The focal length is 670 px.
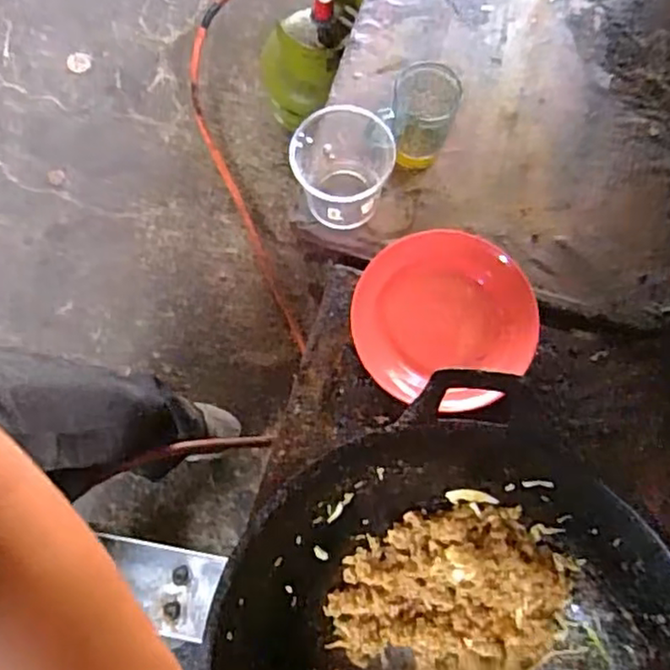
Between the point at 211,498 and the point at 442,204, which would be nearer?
the point at 442,204

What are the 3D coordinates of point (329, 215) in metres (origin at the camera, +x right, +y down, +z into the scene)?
(-0.006, -0.138, 0.777)

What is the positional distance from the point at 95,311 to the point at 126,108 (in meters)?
0.474

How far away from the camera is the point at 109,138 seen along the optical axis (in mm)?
1500

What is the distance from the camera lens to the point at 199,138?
4.911 ft

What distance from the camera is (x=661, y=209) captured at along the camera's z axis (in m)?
0.840

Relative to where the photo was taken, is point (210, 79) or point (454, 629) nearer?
point (454, 629)

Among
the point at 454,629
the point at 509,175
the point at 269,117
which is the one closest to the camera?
the point at 454,629

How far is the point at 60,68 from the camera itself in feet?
5.048

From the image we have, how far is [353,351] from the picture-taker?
31.19 inches

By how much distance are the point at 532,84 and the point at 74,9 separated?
46.94 inches

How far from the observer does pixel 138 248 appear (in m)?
1.454

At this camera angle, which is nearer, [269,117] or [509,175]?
[509,175]

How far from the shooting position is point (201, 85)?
1.529 m

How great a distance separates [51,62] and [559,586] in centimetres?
153.8

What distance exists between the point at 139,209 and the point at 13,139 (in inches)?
12.59

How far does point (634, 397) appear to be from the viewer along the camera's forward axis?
78.9 cm

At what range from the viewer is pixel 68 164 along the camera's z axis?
1474 mm

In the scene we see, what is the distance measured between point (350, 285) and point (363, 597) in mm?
364

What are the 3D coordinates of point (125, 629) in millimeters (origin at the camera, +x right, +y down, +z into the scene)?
(-89, 125, 283)

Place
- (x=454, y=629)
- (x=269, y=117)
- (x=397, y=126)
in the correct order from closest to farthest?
(x=454, y=629)
(x=397, y=126)
(x=269, y=117)

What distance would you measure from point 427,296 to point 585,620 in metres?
0.376

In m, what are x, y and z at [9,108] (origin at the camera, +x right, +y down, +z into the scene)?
(-0.726, -0.505, 1.491)
